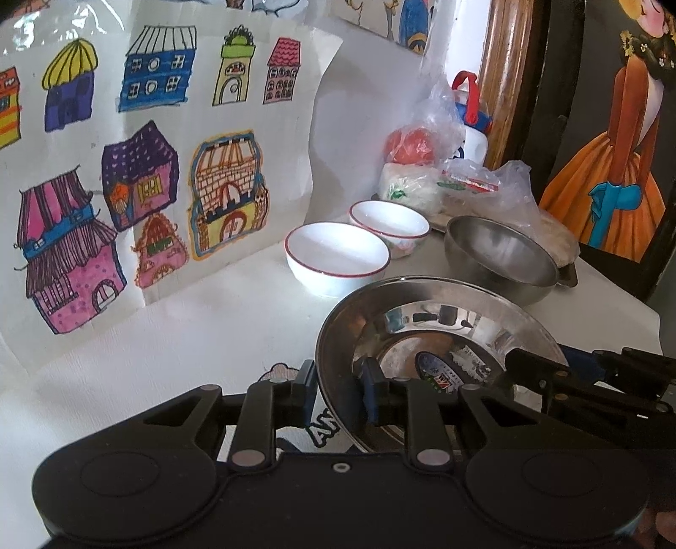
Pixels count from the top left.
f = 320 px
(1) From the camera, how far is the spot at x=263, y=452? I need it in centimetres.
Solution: It's about 6.1 cm away.
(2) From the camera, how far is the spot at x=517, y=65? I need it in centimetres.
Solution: It's about 37.1 cm away.
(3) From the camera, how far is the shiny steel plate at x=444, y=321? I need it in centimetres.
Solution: It's about 21.5 cm away.
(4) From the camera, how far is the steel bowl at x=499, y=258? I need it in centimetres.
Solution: It's about 30.9 cm away.
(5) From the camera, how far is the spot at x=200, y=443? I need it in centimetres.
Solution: It's about 6.5 cm away.
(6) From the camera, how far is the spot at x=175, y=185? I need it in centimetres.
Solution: It's about 20.3 cm away.
